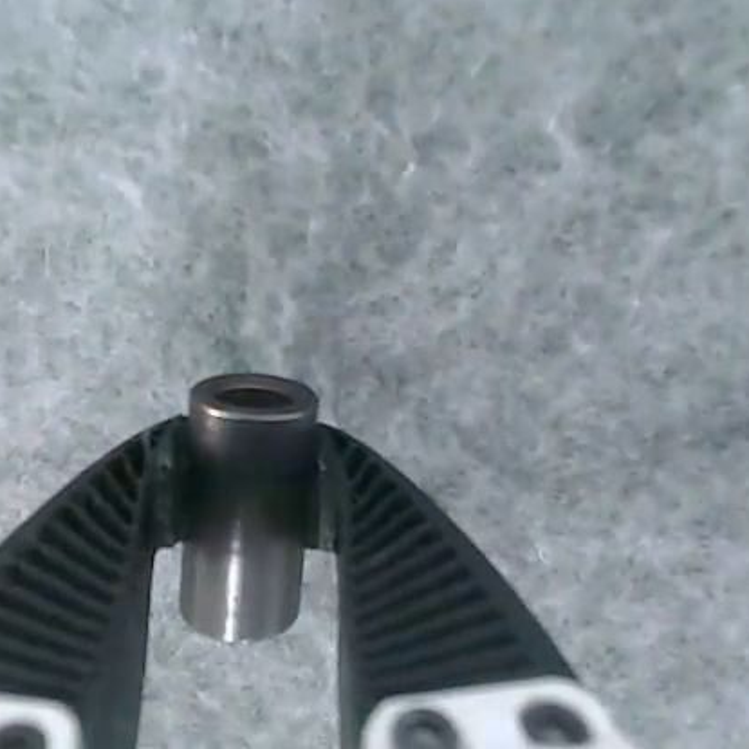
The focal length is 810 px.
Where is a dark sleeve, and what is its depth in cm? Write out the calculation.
Position in the image: (249, 506)
Opposite edges: (237, 639), (267, 375)
Size in the image = sqrt((267 - 237)^2 + (639 - 375)^2) = 266 px
True size ≈ 3.9 cm
Depth = focal length * true size / size in the image = 810 * 3.9 / 266 = 11.9 cm
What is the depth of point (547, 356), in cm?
13.4
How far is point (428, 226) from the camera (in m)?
0.131
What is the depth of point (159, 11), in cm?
12.9
